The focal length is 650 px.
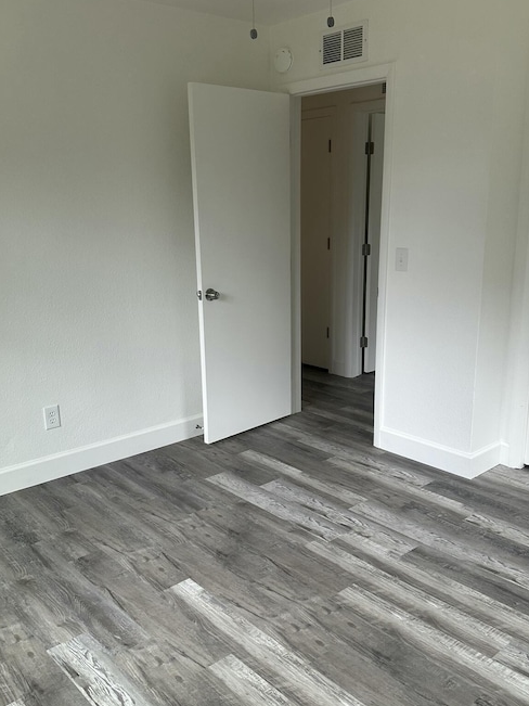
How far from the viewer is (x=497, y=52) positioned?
3008 mm

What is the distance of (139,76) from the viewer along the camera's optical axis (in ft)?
11.5

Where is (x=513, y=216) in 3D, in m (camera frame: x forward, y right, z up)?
(3.32, 1.25, 0.69)

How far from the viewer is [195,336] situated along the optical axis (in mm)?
4021

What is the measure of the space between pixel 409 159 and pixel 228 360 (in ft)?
4.93

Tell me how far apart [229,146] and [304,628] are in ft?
8.52

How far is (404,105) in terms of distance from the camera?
3.40m

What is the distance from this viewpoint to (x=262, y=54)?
405cm

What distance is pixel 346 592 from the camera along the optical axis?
2454mm

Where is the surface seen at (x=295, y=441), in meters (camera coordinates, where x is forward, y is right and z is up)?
(3.99, 0.19, -0.55)

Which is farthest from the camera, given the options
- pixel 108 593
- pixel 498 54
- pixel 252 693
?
pixel 498 54

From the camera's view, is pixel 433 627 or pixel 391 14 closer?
pixel 433 627

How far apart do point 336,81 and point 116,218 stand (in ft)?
4.78

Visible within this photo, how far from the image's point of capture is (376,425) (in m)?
3.85

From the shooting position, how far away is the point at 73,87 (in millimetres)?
3260

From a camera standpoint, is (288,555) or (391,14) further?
(391,14)

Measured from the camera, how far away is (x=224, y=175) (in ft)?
12.1

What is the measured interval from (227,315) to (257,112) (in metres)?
1.18

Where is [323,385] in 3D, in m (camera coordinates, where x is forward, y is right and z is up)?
(5.19, 0.47, -0.26)

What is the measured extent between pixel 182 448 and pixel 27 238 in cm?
151

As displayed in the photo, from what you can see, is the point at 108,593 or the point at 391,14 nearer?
the point at 108,593

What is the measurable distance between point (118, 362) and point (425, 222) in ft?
6.00

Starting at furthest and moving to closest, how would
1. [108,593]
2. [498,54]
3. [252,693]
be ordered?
1. [498,54]
2. [108,593]
3. [252,693]
